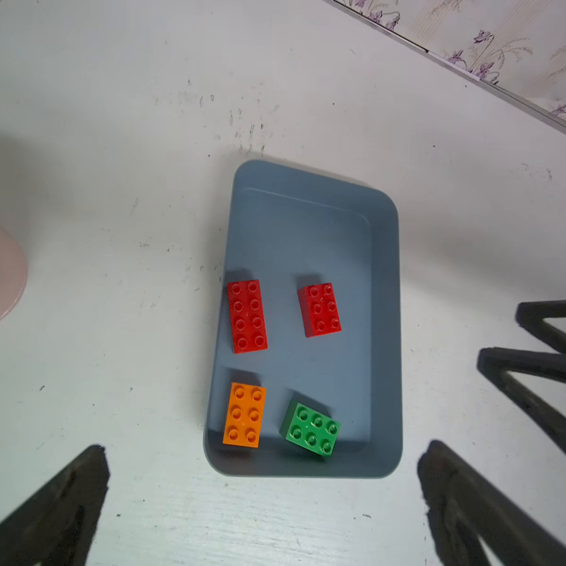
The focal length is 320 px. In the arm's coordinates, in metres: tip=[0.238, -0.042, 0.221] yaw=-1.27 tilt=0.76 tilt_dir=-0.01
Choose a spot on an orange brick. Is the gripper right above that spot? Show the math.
Orange brick: pixel (248, 395)
Where the gripper would land: (204, 395)
Gap right in the image ~ 0.038 m
Gap up in the image ~ 0.000 m
Image right, in the arm's axes = (cos(yaw), sin(yaw)) = (cos(-1.27), sin(-1.27)) = (0.296, -0.955)
Image up, in the arm's axes = (-sin(yaw), cos(yaw)) = (0.955, 0.296)
Move = gap right * image right + gap up * image up = 0.038 * (0.296, -0.955) + 0.000 * (0.955, 0.296) = (0.011, -0.036) m
Target = tip + move = (0.238, -0.042) + (0.011, -0.036) = (0.249, -0.078) m
Length of the move = sqrt(0.011**2 + (-0.036)**2) = 0.038 m
Lined up (within 0.02 m)? 0.038 >= 0.02, so no
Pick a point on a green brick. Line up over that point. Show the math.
Green brick: pixel (308, 429)
Where the gripper would land: (204, 395)
Gap right in the image ~ 0.095 m
Gap up in the image ~ -0.029 m
Image right, in the arm's axes = (cos(yaw), sin(yaw)) = (cos(-1.27), sin(-1.27)) = (0.296, -0.955)
Image up, in the arm's axes = (-sin(yaw), cos(yaw)) = (0.955, 0.296)
Move = gap right * image right + gap up * image up = 0.095 * (0.296, -0.955) + (-0.029) * (0.955, 0.296) = (0.000, -0.099) m
Target = tip + move = (0.238, -0.042) + (0.000, -0.099) = (0.238, -0.141) m
Length of the move = sqrt(0.000**2 + (-0.099)**2) = 0.099 m
Already lined up (within 0.02 m)? 0.099 >= 0.02, so no
